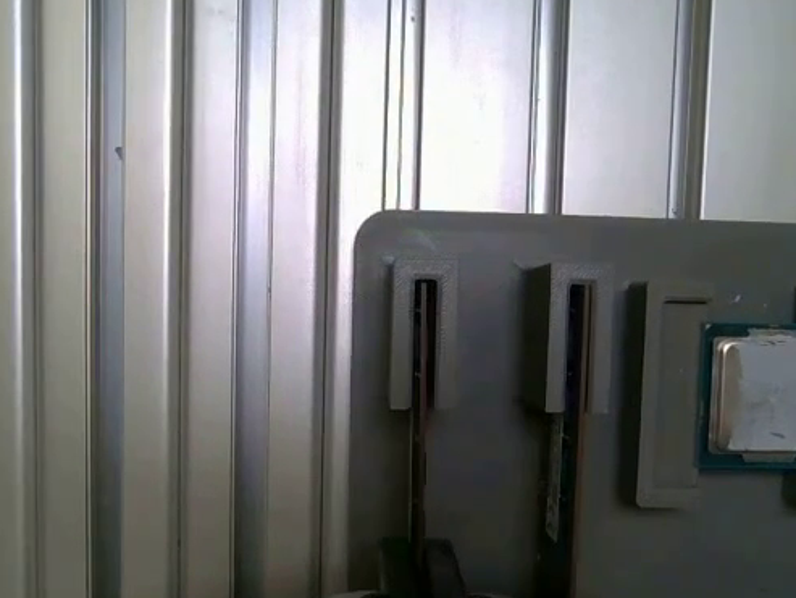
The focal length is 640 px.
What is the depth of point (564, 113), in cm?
17.1
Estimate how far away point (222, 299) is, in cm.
17.0
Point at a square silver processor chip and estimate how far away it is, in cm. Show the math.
Pixel: (774, 380)
Edge pixels: (769, 456), (776, 330)
Span in pixels = sqrt((776 - 769)^2 + (456 - 330)^2) = 126 px
Physical span: about 3.2 cm
Depth = focal length * physical span / span in pixels = 640 * 3.2 / 126 = 16.3 cm
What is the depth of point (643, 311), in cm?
15.8
